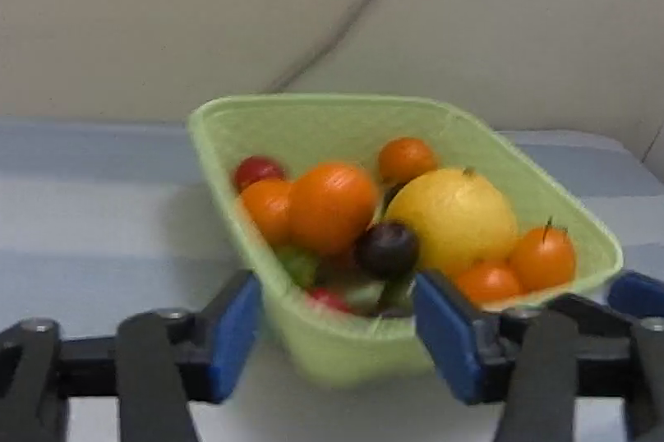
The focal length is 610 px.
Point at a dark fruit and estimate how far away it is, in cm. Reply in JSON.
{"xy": [388, 246], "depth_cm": 24.4}
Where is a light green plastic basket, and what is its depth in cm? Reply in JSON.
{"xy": [301, 131], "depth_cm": 33.3}
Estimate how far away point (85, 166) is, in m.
0.316
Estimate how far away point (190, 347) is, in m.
0.098
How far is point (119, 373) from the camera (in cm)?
8.1
